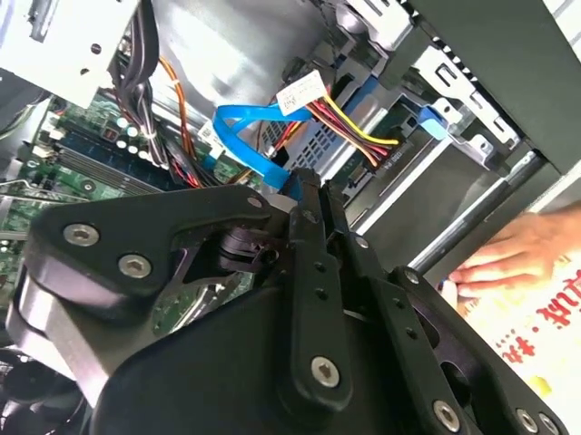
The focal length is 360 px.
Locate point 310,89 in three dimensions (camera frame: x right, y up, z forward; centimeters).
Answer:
(1.1, 6.2, 17.5)

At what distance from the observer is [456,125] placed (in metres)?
0.189

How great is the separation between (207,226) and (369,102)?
0.454 feet

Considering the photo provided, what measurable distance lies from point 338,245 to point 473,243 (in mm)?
126

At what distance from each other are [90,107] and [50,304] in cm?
25.3

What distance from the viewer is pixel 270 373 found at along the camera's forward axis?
6.6 centimetres

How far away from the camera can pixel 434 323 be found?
104 millimetres

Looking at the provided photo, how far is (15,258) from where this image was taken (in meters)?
0.331

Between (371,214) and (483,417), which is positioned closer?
(483,417)

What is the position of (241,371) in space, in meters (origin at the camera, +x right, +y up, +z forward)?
(-0.008, -0.028, 0.064)

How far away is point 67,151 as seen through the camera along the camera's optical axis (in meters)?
0.271

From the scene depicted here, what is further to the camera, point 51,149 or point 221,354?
point 51,149

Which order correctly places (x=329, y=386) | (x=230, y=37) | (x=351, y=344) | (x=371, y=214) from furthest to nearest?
(x=230, y=37) > (x=371, y=214) > (x=351, y=344) > (x=329, y=386)

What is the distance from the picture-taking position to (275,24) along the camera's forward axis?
0.281m

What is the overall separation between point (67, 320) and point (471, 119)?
199 millimetres

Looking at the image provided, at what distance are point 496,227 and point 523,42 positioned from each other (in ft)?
0.340

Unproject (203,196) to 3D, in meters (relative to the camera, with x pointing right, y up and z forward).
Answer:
(-0.024, 0.005, 0.100)

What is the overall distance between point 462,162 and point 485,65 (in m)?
0.097

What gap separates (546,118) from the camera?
174 mm

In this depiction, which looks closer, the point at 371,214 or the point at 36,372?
the point at 371,214

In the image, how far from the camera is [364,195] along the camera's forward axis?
8.05 inches

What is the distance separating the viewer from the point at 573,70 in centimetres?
16.2

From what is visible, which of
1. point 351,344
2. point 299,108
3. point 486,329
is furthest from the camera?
point 486,329
